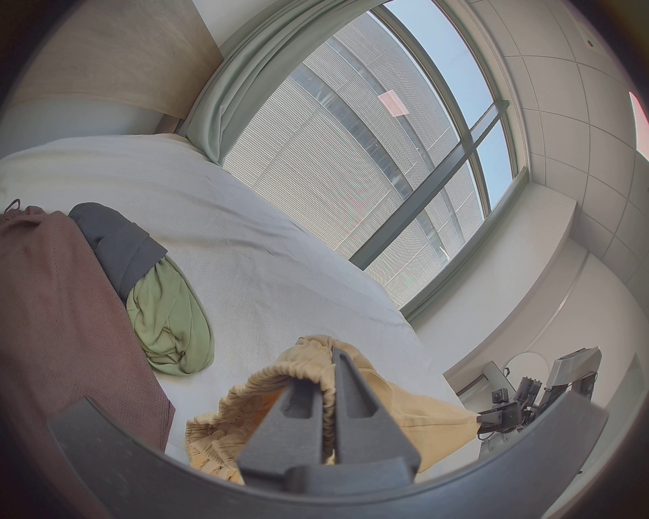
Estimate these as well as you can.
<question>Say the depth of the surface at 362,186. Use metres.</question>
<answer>Approximately 1.229m.</answer>
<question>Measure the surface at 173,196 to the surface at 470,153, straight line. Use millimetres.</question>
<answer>Approximately 2047mm.</answer>
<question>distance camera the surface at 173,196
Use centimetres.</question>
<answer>Approximately 32.6cm.</answer>
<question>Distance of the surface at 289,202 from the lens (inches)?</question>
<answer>Approximately 45.1in.</answer>
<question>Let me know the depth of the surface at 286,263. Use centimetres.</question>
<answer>Approximately 54.6cm.</answer>
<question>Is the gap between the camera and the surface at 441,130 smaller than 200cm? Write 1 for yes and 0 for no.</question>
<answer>1</answer>
